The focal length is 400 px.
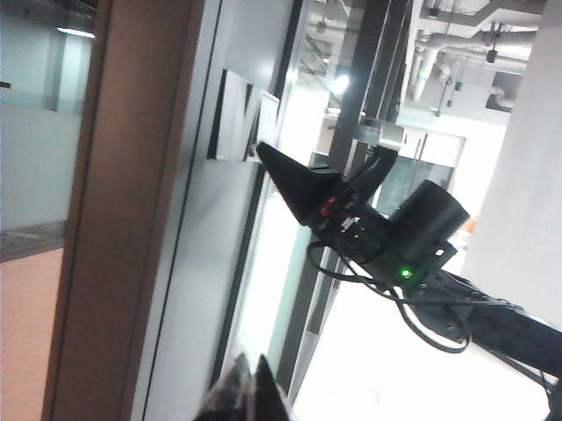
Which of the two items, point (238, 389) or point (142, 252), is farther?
point (142, 252)

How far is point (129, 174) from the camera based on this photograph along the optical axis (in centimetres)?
31.1

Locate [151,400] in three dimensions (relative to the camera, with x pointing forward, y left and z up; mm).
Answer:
(385, 132, -182)

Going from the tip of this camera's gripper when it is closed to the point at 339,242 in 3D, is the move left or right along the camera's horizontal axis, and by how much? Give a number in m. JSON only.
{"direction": "right", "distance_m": 0.058}

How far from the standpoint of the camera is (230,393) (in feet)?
0.27

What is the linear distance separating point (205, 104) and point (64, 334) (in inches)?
9.16

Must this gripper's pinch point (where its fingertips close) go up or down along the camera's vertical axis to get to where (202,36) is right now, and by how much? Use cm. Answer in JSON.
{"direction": "up", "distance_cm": 16.1}

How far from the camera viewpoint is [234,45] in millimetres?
336

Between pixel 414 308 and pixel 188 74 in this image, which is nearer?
pixel 188 74

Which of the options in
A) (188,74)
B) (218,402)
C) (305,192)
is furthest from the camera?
(305,192)

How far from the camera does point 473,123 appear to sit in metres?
4.61

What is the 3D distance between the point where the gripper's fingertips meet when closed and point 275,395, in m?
0.02

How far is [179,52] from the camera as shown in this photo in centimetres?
28.4

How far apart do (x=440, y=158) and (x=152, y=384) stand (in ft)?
16.00

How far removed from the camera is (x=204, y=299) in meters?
0.44

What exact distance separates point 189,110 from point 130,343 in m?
0.20

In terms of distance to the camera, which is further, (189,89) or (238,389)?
(189,89)

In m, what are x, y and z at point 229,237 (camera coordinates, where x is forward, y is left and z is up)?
(0.471, 0.070, -0.030)

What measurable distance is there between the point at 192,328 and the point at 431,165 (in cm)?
479.5

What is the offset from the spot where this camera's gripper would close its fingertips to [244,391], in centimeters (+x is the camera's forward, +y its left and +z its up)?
(-0.8, 0.0, -0.1)

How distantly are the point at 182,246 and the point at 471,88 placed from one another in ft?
16.28

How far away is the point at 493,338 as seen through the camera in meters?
0.43

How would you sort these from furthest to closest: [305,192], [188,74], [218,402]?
1. [305,192]
2. [188,74]
3. [218,402]

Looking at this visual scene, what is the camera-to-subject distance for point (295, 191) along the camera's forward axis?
38.1 centimetres

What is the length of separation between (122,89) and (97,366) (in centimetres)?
23.7

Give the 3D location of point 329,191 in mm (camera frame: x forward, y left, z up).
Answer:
(382, -40, 19)

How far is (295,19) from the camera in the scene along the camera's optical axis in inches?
18.31
